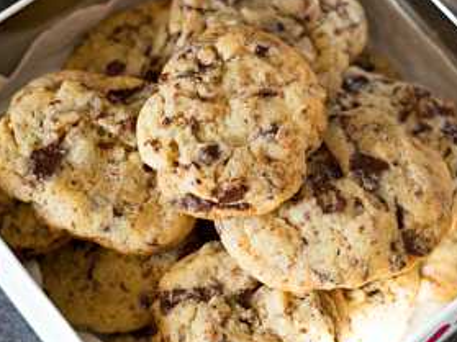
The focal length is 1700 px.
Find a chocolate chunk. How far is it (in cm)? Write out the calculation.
Position in the image: (187, 297)
Edges: (159, 303), (220, 288)
Span in pixels = √((220 - 159)² + (303 - 288)²) = 63 px
Physical span ≈ 2.2 cm
Distance from the camera = focal length · physical span / span in pixels = 1700 · 2.2 / 63 = 59.4 cm
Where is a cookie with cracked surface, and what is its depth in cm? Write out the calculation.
Position in the image: (349, 211)
Edges: (246, 270), (439, 157)
Span in pixels = √((439 - 246)² + (270 - 157)²) = 224 px
Physical span ≈ 7.9 cm
Distance from the camera = focal length · physical span / span in pixels = 1700 · 7.9 / 224 = 60.0 cm
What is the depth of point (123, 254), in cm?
62.6
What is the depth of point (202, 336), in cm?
60.1
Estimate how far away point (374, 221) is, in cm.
60.0
